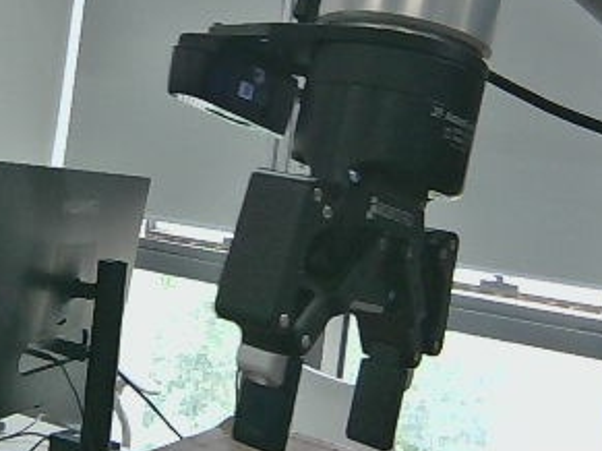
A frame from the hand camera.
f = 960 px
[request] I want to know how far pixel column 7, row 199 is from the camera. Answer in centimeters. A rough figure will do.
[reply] 110
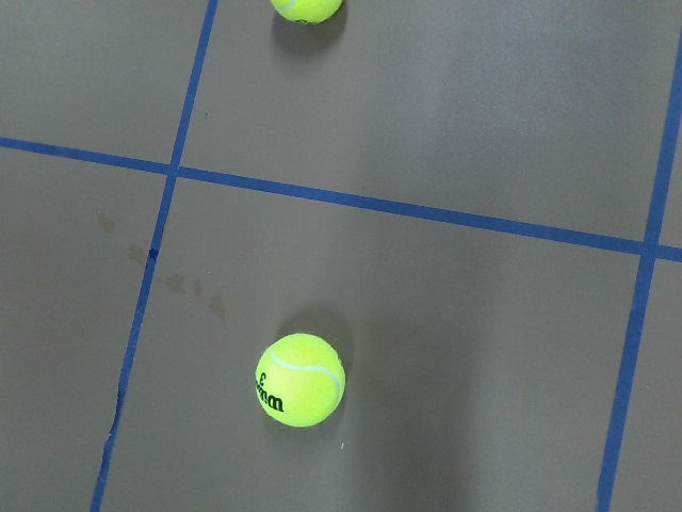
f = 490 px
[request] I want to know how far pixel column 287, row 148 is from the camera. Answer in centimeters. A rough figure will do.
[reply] 43
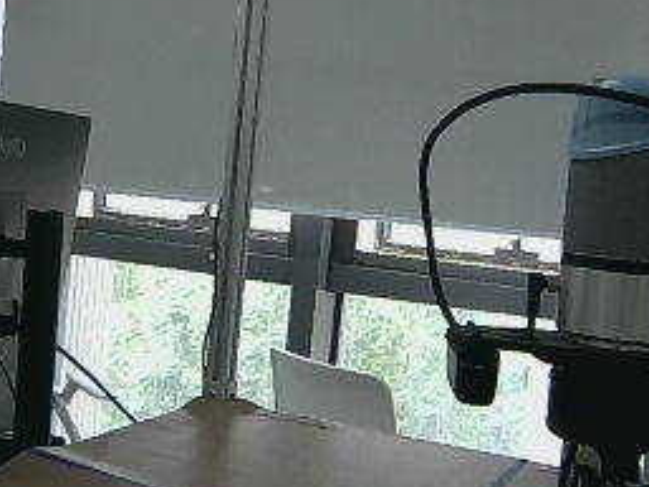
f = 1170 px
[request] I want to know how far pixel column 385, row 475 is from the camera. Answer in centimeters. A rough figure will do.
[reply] 119
